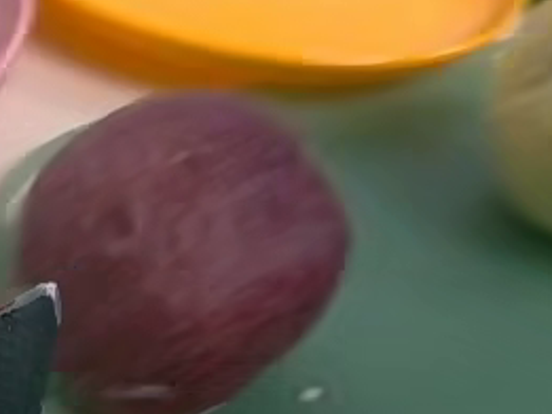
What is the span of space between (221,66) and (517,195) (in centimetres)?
9.2

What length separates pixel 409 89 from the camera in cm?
27.3

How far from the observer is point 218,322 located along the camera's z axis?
13.1 centimetres

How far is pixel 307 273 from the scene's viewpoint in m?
0.14

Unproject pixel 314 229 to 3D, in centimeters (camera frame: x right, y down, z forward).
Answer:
(0.6, 0.4, 14.1)

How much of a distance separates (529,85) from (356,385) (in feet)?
0.27

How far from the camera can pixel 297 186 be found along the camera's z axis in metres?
0.14

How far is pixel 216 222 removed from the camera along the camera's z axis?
133 mm

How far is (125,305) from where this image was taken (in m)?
0.13

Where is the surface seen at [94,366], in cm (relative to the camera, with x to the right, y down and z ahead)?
(-3.0, 2.6, 13.7)

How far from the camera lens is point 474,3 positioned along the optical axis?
317 millimetres

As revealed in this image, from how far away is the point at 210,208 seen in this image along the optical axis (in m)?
0.13

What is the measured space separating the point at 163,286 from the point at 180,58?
13.0 centimetres

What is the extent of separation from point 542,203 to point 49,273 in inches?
4.84

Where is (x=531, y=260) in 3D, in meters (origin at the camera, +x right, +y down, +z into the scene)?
(0.066, 0.014, 0.214)

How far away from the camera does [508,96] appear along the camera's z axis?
0.20 m
